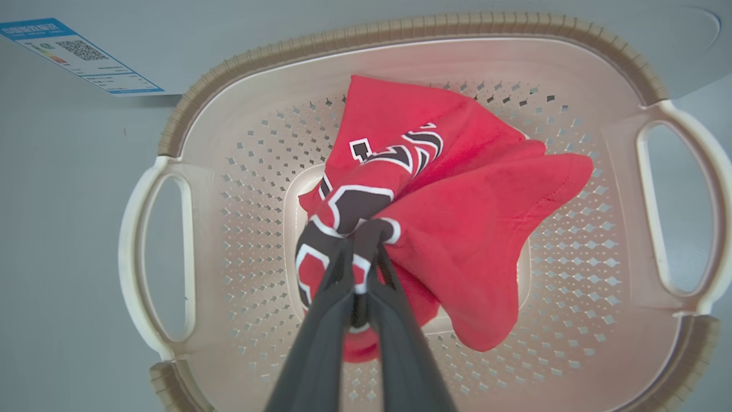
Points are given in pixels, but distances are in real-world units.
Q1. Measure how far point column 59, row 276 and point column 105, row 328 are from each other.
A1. 6.2 centimetres.

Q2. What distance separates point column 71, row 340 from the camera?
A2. 23.4 centimetres.

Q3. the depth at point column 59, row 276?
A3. 23.5 centimetres.

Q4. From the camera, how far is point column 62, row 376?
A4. 23.3 centimetres.

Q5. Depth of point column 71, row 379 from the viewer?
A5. 23.4 centimetres.

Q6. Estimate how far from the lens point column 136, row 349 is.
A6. 24.2 centimetres.

